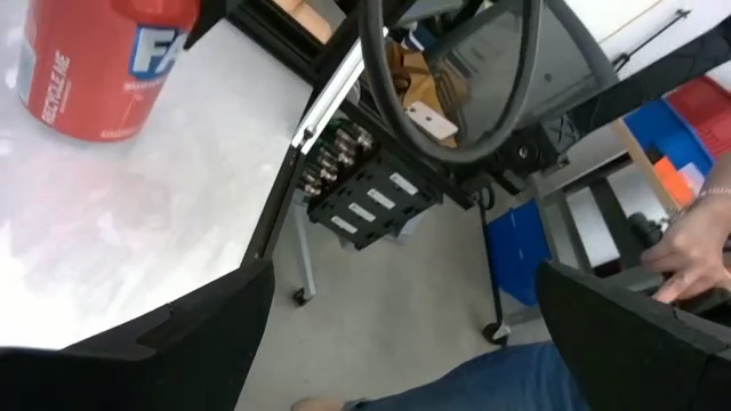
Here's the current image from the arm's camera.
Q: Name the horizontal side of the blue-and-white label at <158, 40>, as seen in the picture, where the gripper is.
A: right
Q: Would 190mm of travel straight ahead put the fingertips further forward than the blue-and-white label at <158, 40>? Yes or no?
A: yes
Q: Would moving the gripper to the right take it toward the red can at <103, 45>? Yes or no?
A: no
